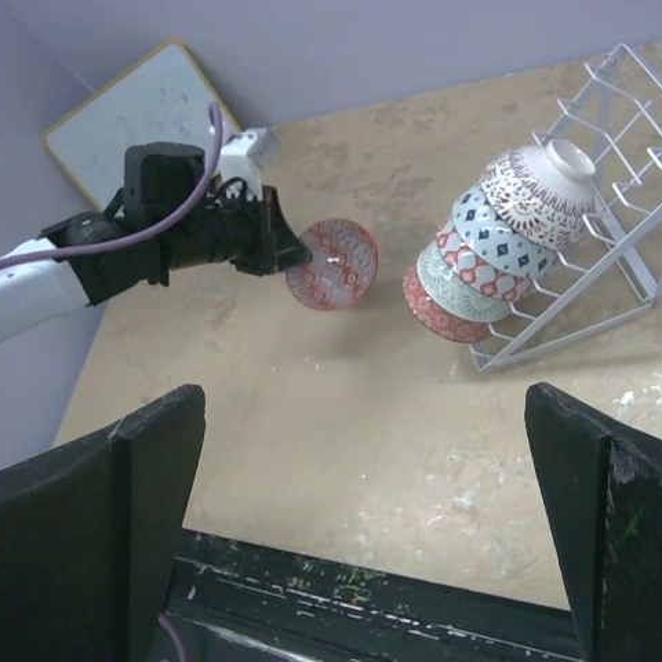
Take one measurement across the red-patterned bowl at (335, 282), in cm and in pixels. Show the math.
Real size ≈ 11.8 cm
Edge pixels: (316, 309), (352, 222)
Size in the image = sqrt((352 - 316)^2 + (309 - 222)^2) = 94 px
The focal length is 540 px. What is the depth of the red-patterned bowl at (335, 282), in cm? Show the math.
Depth = focal length * real size / size in the image = 540 * 11.8 / 94 = 67.8 cm
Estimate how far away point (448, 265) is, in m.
0.525
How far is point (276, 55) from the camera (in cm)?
86.0
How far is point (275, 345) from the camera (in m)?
0.767
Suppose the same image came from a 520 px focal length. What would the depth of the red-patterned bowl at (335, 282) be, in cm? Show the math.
Depth = focal length * real size / size in the image = 520 * 11.8 / 94 = 65.3 cm
